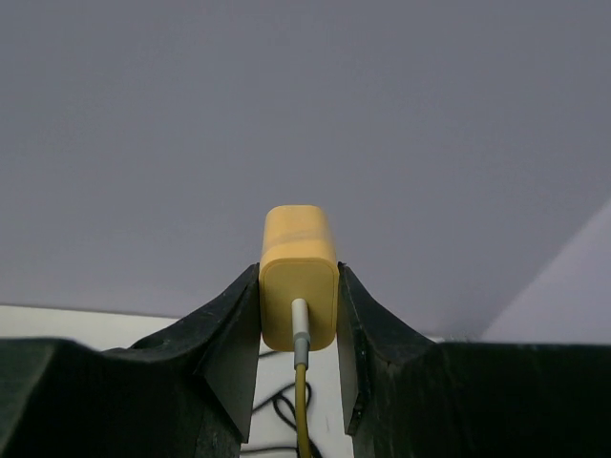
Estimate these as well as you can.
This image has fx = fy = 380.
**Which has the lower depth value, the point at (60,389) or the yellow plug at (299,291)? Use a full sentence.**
Between the point at (60,389) and the yellow plug at (299,291), the one closer to the camera is the point at (60,389).

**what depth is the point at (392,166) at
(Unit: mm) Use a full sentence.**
The camera sees the point at (392,166) at a depth of 447 millimeters.

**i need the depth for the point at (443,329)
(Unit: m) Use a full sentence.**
The range from the camera to the point at (443,329) is 0.730 meters.

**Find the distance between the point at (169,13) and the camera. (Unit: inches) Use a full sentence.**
The camera is separated from the point at (169,13) by 12.7 inches.

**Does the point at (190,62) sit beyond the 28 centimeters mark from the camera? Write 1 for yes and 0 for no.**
1

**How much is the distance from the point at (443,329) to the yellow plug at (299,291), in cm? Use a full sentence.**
The actual distance between the point at (443,329) and the yellow plug at (299,291) is close to 68.9 centimeters.

